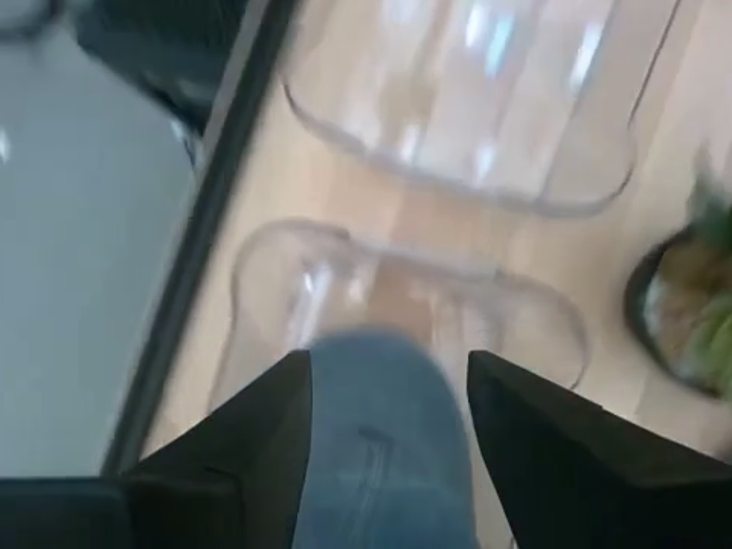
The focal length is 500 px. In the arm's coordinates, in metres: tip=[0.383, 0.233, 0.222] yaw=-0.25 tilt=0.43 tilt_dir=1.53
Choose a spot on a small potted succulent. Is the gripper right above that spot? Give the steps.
Small potted succulent: at (725, 284)
Going straight down, the gripper lands at: (386, 333)
Offset right in the image ~ 0.162 m
Offset up in the image ~ 0.025 m
Image right, in the arm's axes = (cos(yaw), sin(yaw)) = (cos(-0.25), sin(-0.25)) = (0.969, -0.247)
Image up, in the arm's axes = (-sin(yaw), cos(yaw)) = (0.247, 0.969)
Move = offset right * image right + offset up * image up = 0.162 * (0.969, -0.247) + 0.025 * (0.247, 0.969) = (0.163, -0.016) m
New position = tip + move = (0.383, 0.233) + (0.163, -0.016) = (0.546, 0.217) m
Distance to move = sqrt(0.163**2 + (-0.016)**2) = 0.164 m
Lined up (within 0.02 m)? 0.164 >= 0.02, so no
